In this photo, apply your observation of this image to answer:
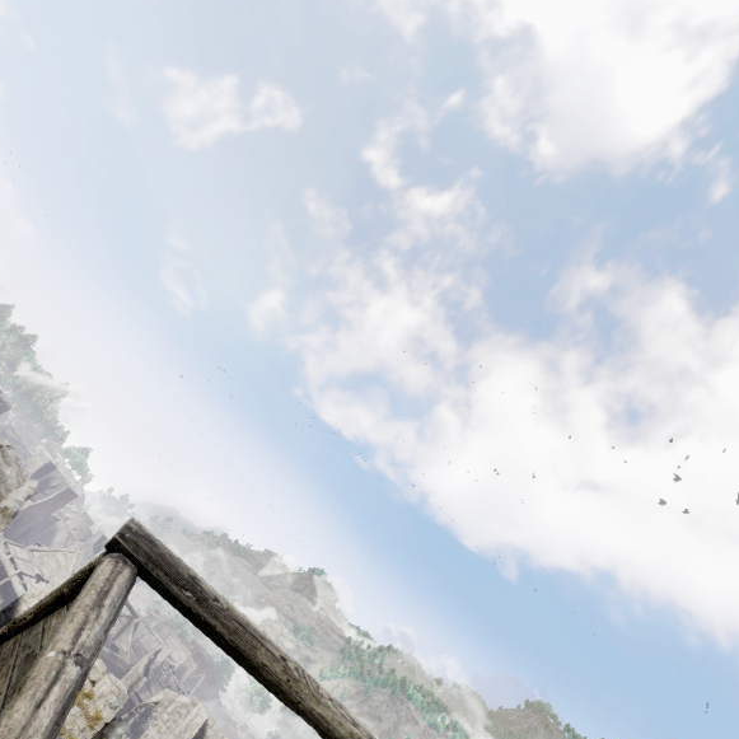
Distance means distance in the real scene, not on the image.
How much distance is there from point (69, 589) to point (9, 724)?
256 cm

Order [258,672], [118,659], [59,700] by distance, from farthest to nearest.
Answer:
1. [118,659]
2. [258,672]
3. [59,700]

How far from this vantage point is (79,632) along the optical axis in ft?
12.5

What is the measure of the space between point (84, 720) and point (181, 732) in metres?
19.1

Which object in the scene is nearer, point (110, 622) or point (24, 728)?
point (24, 728)

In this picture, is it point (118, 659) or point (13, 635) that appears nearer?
point (13, 635)

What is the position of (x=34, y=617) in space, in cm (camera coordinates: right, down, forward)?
(-450, 330, 547)

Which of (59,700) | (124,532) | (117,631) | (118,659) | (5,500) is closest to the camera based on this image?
(59,700)

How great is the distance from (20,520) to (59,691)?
6856 centimetres

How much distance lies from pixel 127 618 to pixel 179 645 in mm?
26550

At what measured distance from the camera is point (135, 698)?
46222 mm

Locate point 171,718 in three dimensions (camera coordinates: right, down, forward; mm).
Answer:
(-14777, 25636, 30536)

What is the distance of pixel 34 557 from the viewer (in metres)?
38.9

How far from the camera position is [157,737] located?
29.8 meters

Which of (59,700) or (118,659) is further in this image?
(118,659)

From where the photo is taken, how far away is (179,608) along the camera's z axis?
522 centimetres

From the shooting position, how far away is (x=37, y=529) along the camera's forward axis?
60.0 m

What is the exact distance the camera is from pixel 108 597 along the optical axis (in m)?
4.35

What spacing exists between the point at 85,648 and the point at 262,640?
2.43 m

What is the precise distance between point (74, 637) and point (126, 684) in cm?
3671

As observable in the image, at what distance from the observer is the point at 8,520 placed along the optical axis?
36.1 feet

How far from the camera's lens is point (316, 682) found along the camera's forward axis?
5.84 metres

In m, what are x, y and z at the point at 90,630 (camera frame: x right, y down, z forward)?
(-2.67, 2.47, 3.91)
